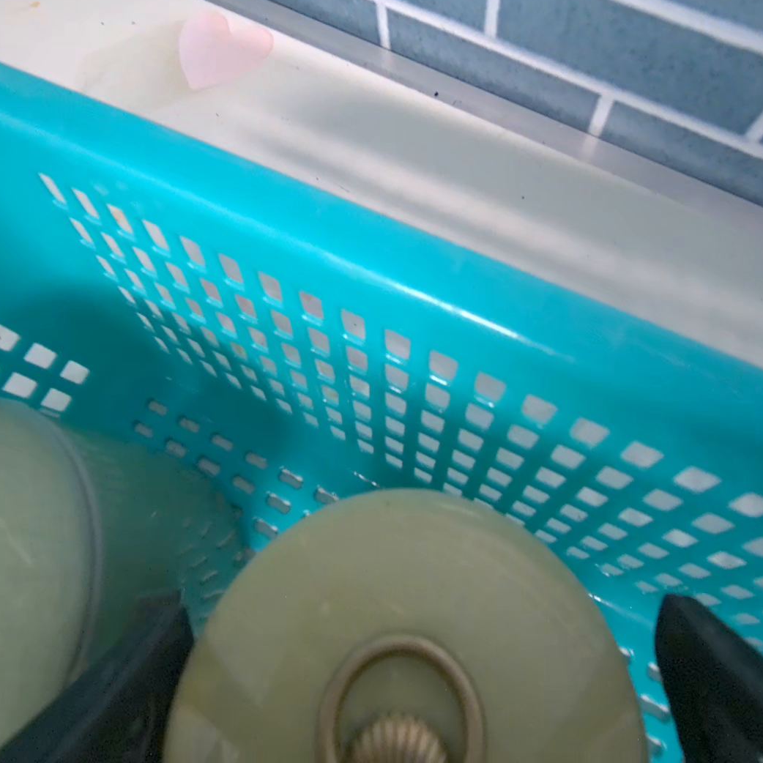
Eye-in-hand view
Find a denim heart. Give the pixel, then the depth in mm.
I can't see the denim heart here.
